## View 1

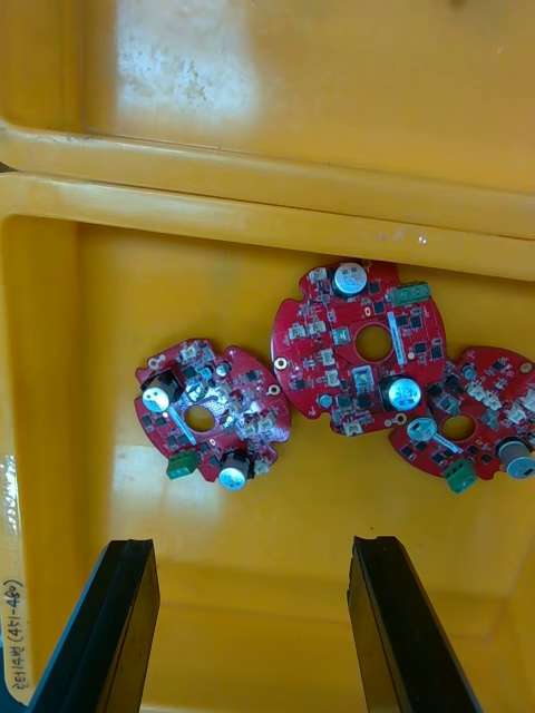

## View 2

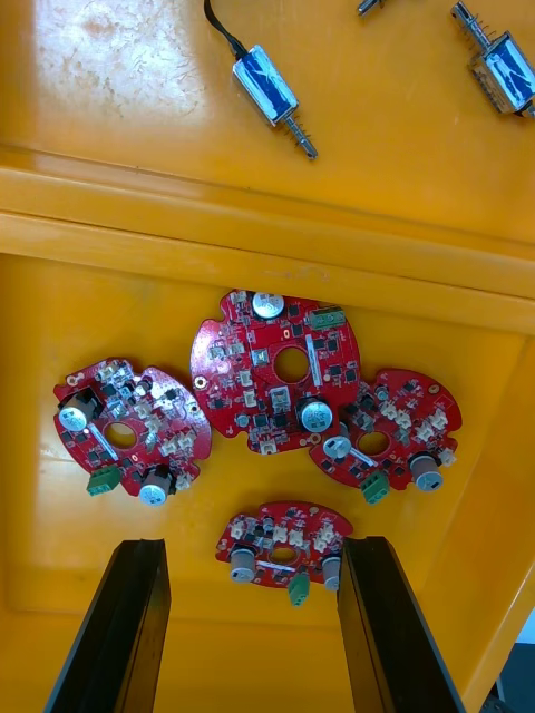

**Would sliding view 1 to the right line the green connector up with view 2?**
no

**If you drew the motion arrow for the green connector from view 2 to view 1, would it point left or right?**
right

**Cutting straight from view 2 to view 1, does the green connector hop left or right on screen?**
right

